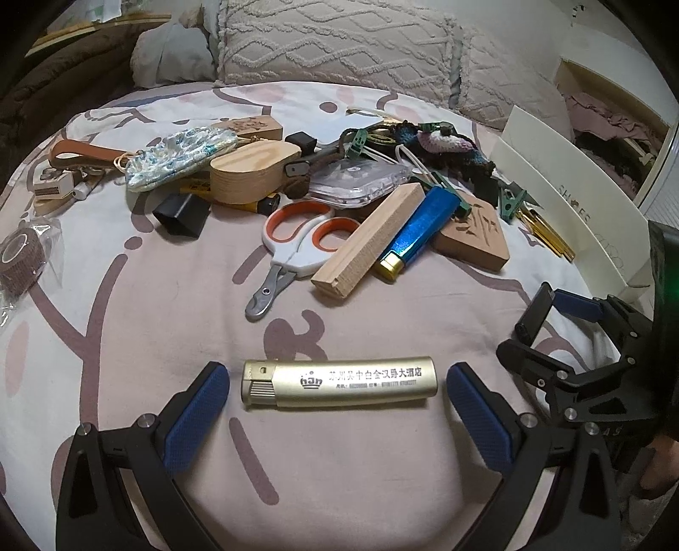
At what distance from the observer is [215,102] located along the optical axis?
0.898 ft

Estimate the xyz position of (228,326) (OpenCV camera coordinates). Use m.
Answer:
(-0.049, 0.016, 0.111)

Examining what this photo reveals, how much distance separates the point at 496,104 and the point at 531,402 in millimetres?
901

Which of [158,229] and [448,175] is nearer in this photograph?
[158,229]

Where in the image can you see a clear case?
(361, 185)

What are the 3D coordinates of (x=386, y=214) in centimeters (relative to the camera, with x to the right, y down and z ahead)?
(2.8, -4.3, 14.2)

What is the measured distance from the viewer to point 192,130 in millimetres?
174

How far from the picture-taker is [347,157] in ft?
0.628

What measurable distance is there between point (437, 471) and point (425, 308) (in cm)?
8.3

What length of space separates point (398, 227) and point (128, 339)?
0.509 feet

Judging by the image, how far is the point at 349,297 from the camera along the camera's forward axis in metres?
0.132

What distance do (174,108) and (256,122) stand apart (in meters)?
0.174

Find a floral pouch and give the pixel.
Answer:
[178, 155]

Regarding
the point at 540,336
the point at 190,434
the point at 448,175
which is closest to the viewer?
the point at 190,434

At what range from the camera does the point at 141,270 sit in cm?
11.4

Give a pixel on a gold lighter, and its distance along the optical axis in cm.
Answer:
(338,382), 9.4 cm

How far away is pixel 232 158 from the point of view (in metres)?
0.149

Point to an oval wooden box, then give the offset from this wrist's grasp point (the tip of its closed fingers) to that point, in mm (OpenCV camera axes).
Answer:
(251, 170), offset (-52, -108, 10)

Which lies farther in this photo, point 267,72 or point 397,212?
point 267,72

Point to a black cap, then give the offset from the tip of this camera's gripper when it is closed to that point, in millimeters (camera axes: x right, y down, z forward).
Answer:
(180, 212), offset (-93, -81, 0)

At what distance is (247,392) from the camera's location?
0.290 feet

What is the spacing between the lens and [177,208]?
0.130 meters
